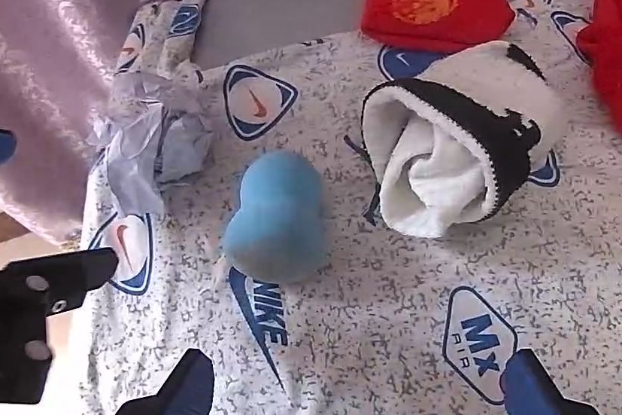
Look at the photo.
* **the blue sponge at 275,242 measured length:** 2 inches
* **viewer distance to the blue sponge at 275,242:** 7 inches
